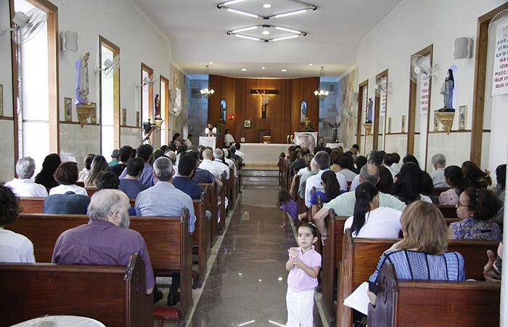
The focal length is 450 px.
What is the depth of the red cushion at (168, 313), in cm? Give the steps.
Endpoints: (153, 312), (180, 314)
True size ≈ 19.2 cm
Size in pixels = √((180 − 153)² + (314 − 312)²) = 27 px
Distance = focal length × true size ÷ size in pixels = 450 × 19.2 ÷ 27 = 320.0 cm
